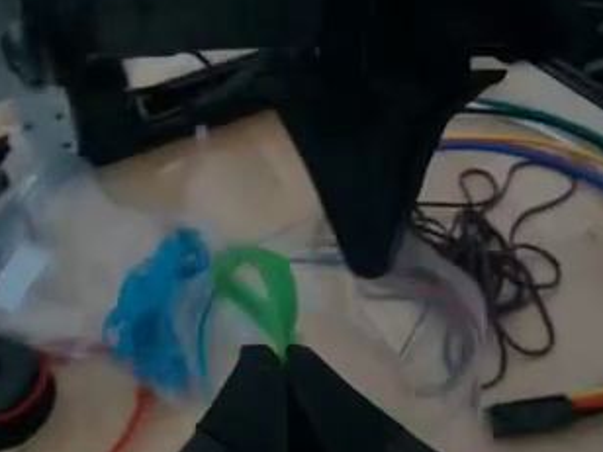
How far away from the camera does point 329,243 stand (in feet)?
1.44

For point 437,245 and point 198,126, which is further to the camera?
point 198,126

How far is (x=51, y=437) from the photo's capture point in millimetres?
346

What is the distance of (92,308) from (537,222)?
0.954ft

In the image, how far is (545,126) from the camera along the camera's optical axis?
506mm

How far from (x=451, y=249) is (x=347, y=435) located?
0.35 metres

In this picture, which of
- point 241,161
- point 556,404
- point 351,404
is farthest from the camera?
point 241,161

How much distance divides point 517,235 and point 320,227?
129mm

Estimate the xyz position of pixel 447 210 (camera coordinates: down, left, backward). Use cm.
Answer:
(-1.0, -9.8, -44.9)

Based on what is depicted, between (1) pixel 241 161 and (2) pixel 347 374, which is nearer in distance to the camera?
(2) pixel 347 374

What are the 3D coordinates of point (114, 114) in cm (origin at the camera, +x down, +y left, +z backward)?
(-9.3, 15.7, -52.2)

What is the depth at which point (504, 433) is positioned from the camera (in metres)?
0.32

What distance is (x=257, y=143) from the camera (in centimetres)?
53.8

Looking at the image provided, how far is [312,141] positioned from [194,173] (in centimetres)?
31.7

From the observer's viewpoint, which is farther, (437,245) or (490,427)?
(437,245)

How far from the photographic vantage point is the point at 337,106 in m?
0.20

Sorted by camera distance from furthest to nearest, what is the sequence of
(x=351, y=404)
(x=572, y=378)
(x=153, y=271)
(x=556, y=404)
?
(x=153, y=271) > (x=572, y=378) > (x=556, y=404) > (x=351, y=404)

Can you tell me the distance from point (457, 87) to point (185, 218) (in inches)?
12.10

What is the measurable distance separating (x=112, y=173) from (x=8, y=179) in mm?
106

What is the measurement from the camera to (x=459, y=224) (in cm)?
43.1

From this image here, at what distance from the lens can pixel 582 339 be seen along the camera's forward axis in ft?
1.19

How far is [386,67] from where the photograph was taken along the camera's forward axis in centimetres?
18.0

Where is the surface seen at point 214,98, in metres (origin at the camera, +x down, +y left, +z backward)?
(-0.111, 0.078, -0.557)
